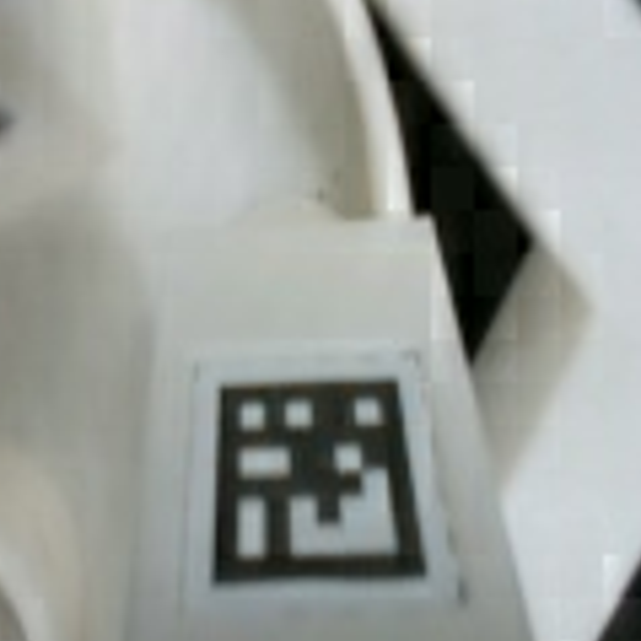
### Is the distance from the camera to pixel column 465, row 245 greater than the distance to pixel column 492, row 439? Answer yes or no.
Yes.

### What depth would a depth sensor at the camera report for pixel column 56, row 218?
13.9cm.

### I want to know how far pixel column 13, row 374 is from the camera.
14.2cm.

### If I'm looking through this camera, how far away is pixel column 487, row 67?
11.8cm.

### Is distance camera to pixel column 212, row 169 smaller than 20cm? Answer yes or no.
Yes.

